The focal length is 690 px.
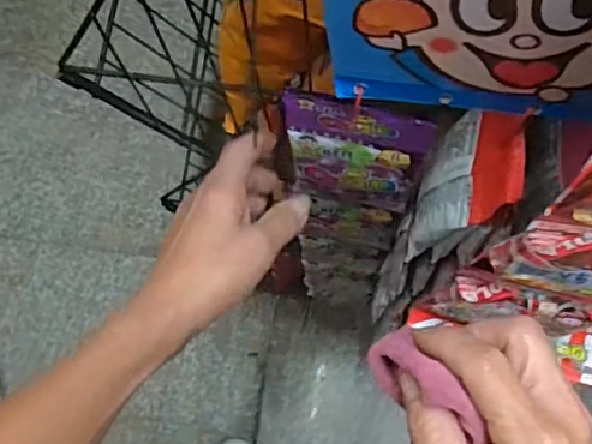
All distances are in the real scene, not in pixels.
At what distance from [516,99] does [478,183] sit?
7.0cm

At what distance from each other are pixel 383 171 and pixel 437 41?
0.152 meters

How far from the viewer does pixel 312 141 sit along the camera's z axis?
1.497ft

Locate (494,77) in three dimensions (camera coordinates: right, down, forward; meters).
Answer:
(0.098, -0.072, 0.339)

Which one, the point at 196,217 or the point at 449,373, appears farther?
the point at 196,217

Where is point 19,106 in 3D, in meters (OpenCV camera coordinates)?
(-0.559, -0.235, 1.416)

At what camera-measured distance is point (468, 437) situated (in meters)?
0.310

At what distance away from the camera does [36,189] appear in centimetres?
136.4

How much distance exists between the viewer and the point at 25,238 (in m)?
1.343

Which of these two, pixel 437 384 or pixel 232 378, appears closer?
pixel 437 384

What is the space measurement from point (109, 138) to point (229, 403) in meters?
0.594

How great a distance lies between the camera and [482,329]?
328 millimetres

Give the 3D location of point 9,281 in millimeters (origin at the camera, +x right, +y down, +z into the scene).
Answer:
(-539, 112, 1315)

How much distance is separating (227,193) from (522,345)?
18.7cm

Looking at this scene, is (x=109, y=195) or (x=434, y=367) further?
(x=109, y=195)

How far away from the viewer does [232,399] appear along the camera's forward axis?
3.962 feet

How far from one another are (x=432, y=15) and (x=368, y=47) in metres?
0.043

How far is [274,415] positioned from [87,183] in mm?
581

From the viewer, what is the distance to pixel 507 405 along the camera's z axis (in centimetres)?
28.9

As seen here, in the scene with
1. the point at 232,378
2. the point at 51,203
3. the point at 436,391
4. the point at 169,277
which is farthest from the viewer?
the point at 51,203

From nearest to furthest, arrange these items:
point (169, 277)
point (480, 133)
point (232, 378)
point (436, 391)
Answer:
point (436, 391), point (169, 277), point (480, 133), point (232, 378)

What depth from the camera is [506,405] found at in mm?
289

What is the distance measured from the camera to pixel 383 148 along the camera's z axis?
1.452 ft
